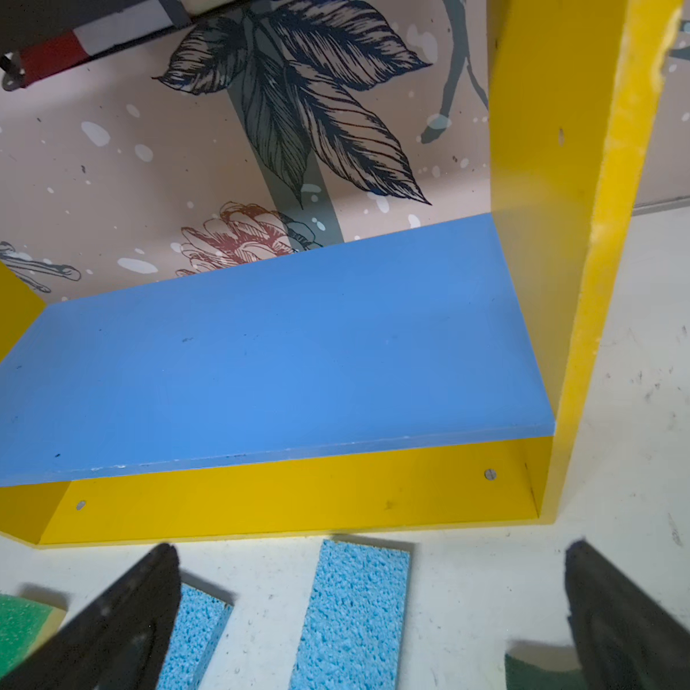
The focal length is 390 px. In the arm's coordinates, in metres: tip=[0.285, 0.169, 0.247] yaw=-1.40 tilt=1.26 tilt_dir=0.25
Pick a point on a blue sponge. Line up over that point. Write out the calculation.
Blue sponge: pixel (349, 645)
Where the gripper would land: (452, 680)
Gap right in the image ≈ -0.069 m
Gap up in the image ≈ 0.019 m
Image right, in the arm's axes = (cos(yaw), sin(yaw)) = (cos(-1.40), sin(-1.40)) = (0.170, -0.985)
Image up, in the arm's axes = (-sin(yaw), cos(yaw)) = (0.985, 0.170)
Move = gap right × image right + gap up × image up = -0.069 × (0.170, -0.985) + 0.019 × (0.985, 0.170) = (0.007, 0.071) m
New position = tip + move = (0.285, 0.169) + (0.007, 0.071) = (0.292, 0.240) m
Length of the move = √(0.007² + 0.071²) = 0.071 m
Lined up before moving (within 0.02 m)? 0.071 ≥ 0.02, so no
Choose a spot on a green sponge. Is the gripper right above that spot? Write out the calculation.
Green sponge: pixel (15, 626)
Where the gripper would land: (452, 680)
Gap right in the image ≈ -0.369 m
Gap up in the image ≈ 0.043 m
Image right, in the arm's axes = (cos(yaw), sin(yaw)) = (cos(-1.40), sin(-1.40)) = (0.170, -0.985)
Image up, in the arm's axes = (-sin(yaw), cos(yaw)) = (0.985, 0.170)
Move = gap right × image right + gap up × image up = -0.369 × (0.170, -0.985) + 0.043 × (0.985, 0.170) = (-0.020, 0.371) m
New position = tip + move = (0.285, 0.169) + (-0.020, 0.371) = (0.265, 0.540) m
Length of the move = √((-0.020)² + 0.371²) = 0.372 m
Lined up (within 0.02 m)? 0.372 ≥ 0.02, so no
